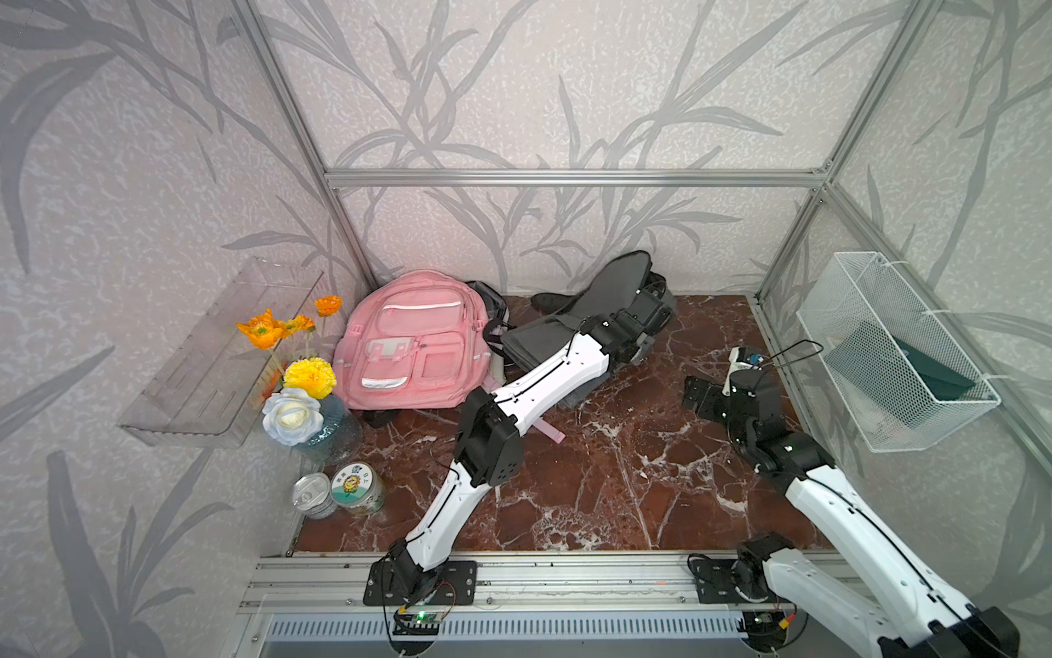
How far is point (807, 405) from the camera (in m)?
1.049
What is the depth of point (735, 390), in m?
0.607
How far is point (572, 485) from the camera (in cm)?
87.2
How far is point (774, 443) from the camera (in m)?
0.563
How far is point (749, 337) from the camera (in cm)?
113.5
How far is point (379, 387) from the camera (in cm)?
94.6
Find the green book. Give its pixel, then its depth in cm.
(938, 380), 64.1 cm
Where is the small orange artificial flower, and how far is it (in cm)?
(329, 304), 75.1 cm
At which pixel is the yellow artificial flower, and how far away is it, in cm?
(315, 375), 68.3 cm
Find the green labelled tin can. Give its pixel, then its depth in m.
(358, 486), 0.786 m
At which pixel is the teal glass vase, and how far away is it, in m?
(337, 436), 0.846 m
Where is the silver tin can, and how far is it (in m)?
(312, 492), 0.809 m
